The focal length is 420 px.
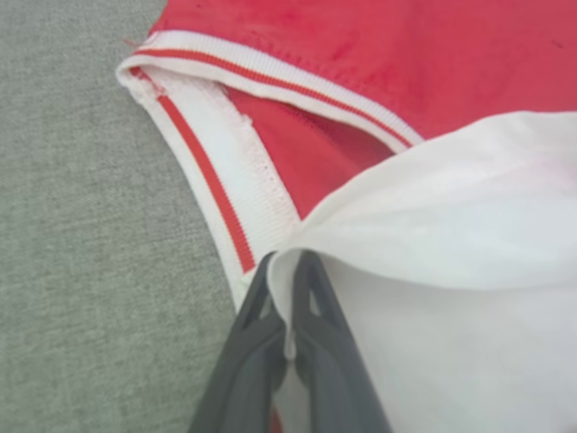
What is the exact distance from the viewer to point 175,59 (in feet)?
0.415

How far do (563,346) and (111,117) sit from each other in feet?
0.464

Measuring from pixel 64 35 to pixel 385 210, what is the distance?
0.418 ft

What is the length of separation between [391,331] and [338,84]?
0.076m

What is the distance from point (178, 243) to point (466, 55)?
0.386 ft

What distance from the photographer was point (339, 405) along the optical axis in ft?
0.209

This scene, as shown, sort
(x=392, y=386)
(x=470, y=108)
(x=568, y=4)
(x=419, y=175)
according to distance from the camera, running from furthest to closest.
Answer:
(x=568, y=4)
(x=470, y=108)
(x=419, y=175)
(x=392, y=386)

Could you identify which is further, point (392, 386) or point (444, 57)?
point (444, 57)

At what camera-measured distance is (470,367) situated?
95 mm

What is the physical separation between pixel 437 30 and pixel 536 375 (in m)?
0.120

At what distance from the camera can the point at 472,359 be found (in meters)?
0.096

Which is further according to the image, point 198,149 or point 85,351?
point 198,149

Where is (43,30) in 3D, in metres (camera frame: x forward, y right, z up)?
(0.150, -0.087, 0.066)

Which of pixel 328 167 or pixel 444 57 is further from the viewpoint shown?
pixel 444 57

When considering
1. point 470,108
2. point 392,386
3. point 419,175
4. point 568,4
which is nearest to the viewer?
point 392,386

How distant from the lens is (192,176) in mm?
118

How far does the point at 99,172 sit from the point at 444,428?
112mm

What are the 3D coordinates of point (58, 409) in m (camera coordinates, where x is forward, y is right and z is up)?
(0.091, -0.051, -0.043)

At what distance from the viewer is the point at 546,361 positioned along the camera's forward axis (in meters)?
0.096

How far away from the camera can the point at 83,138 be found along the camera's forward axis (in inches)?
4.95

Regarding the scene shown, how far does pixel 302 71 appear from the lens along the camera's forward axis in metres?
0.128

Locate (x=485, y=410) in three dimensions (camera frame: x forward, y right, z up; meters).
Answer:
(0.091, 0.046, -0.045)

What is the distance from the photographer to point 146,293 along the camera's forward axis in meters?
0.104
